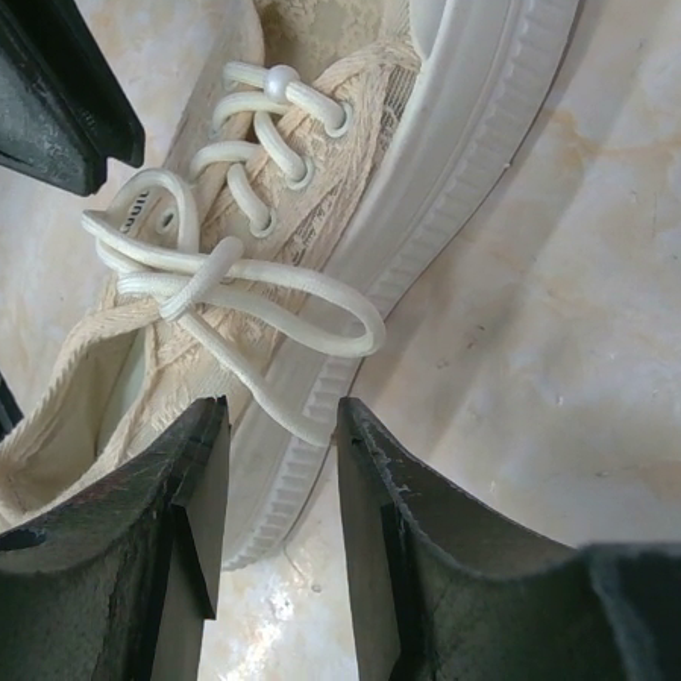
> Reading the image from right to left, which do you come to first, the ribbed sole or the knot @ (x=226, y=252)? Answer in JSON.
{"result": "the ribbed sole"}
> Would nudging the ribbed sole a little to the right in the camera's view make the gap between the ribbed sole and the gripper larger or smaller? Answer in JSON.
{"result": "larger"}
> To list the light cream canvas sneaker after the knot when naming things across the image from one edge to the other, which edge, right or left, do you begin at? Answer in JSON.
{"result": "left"}
